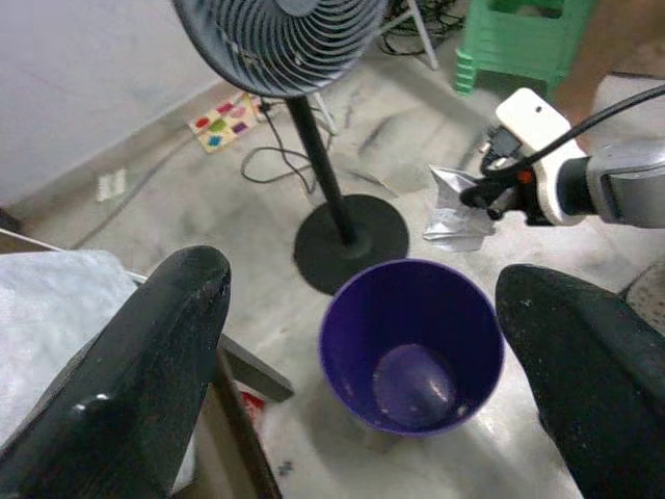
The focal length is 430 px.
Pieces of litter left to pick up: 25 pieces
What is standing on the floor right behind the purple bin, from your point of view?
A black pedestal fan
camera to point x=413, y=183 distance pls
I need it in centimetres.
about 113.7 cm
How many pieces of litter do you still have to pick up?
25 pieces
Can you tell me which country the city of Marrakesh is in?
Marrakesh is in Morocco.
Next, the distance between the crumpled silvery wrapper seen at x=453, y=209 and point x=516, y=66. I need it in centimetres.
about 91.5 cm
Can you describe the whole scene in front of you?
I'm looking down at a pale floor with an open purple bin between my two dark fingers and a black pedestal fan behind it. On the right, another robotic arm is holding a silvery wrapper, with a green plastic stool further back. A white cloth lies on a surface to the left, and there are cables and a colourful board with shapes near the wall.
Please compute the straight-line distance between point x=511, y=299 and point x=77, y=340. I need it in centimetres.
about 26.8 cm
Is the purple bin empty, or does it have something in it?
It looks empty
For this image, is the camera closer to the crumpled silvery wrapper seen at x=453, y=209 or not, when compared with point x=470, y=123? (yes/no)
yes
